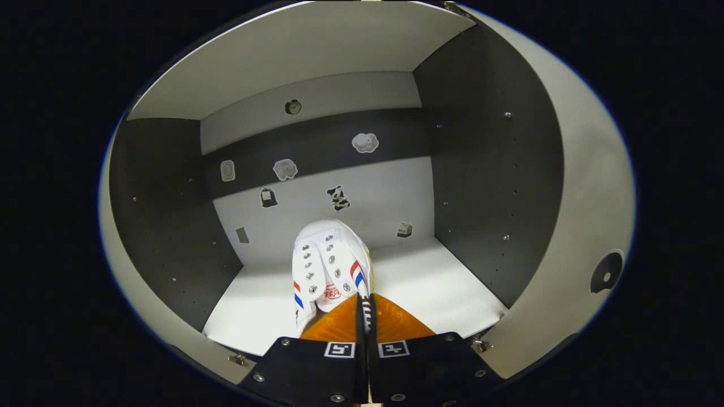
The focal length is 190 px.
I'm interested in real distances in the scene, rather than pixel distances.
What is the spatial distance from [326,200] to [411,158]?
20.1 cm

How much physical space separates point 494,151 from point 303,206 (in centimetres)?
34.5

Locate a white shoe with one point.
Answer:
(331,265)

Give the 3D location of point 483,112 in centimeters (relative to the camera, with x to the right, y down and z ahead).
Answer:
(15.2, -13.6, 15.7)

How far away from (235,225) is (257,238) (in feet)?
0.209

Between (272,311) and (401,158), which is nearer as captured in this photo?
(272,311)

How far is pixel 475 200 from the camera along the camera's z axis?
235 mm

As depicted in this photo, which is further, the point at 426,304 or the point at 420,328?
the point at 426,304

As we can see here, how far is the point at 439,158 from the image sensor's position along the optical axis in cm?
31.6

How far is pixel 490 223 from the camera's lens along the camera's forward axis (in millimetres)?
207

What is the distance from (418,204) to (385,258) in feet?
0.499

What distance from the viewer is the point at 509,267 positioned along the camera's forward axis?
16.2 cm

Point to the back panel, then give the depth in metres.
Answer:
(339,197), 0.359 metres

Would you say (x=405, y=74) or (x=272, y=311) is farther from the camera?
(x=405, y=74)

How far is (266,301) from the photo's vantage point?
25.0 centimetres

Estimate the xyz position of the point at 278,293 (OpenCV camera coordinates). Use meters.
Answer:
(-0.156, 0.179, 0.273)

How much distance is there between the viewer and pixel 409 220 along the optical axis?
39.9cm

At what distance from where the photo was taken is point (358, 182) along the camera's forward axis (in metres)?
0.356

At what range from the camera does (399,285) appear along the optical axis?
26.3 centimetres
